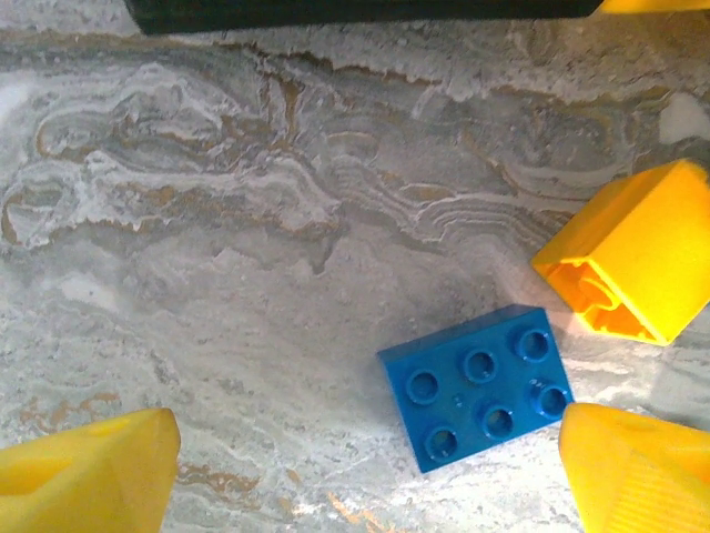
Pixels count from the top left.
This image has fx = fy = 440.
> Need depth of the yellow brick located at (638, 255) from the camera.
Approx. 0.111 m
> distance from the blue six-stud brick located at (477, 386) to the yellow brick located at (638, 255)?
Approx. 0.054 m
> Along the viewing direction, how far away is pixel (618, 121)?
Approx. 0.145 m
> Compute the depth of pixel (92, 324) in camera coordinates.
Approx. 0.128 m
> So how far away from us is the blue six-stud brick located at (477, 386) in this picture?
Approx. 0.118 m
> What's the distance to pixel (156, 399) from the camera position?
Approx. 0.129 m
